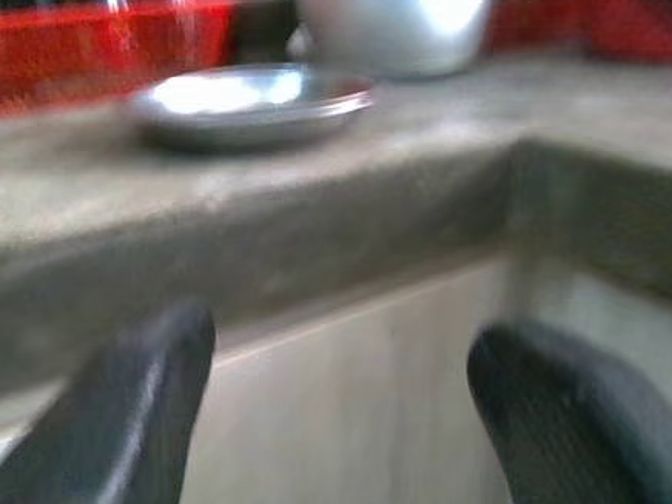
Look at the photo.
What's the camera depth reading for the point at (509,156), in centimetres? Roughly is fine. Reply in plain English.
The point at (509,156) sits 43 cm from the camera.
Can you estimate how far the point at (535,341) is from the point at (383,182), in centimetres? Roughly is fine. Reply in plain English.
Straight-line distance, the point at (383,182) to the point at (535,341): 30 cm.
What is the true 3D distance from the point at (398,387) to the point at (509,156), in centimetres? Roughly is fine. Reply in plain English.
Measured point to point, the point at (398,387) and the point at (509,156) are 18 cm apart.
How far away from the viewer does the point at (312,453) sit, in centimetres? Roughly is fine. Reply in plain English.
Measured from the camera, the point at (312,453) is 44 cm away.
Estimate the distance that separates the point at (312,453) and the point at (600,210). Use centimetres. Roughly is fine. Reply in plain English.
distance from the point at (312,453) to the point at (600,210) is roughly 25 cm
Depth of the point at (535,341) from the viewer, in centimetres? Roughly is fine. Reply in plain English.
From the look of it, the point at (535,341) is 9 cm from the camera.
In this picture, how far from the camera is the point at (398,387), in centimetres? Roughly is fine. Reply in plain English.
The depth at the point at (398,387) is 46 cm.
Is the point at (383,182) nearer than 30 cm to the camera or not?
no
